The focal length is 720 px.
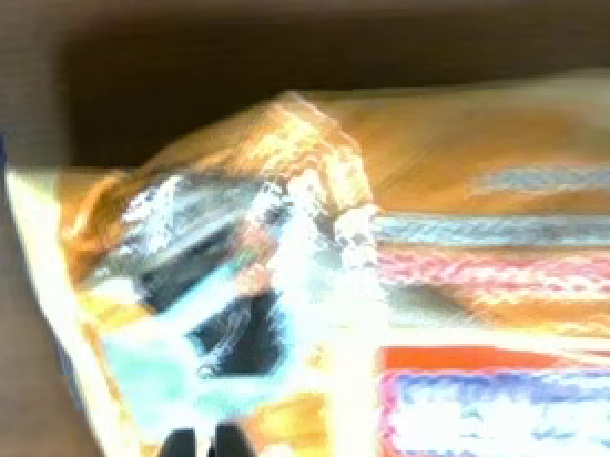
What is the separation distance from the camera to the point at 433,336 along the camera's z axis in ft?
0.409

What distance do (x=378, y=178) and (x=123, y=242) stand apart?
4.2 cm

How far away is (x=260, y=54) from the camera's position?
0.118m

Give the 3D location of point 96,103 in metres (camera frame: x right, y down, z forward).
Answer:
(-0.036, -0.021, 0.119)

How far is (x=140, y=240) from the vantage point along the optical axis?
0.114m

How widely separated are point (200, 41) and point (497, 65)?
5.0 cm

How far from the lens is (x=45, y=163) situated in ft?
0.409

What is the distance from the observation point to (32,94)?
11.6 centimetres

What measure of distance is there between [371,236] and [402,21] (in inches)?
1.38

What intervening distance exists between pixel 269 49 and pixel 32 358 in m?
0.089

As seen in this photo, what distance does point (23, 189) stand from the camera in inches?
4.70

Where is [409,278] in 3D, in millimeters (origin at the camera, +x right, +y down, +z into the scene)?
(16, 8, 121)

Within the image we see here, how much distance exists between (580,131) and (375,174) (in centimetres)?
3.5

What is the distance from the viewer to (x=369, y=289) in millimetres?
120

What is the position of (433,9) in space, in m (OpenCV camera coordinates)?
(0.020, -0.035, 0.117)

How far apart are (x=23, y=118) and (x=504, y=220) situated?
82 mm

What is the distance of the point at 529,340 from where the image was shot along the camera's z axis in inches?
4.98

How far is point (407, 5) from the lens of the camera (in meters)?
0.116
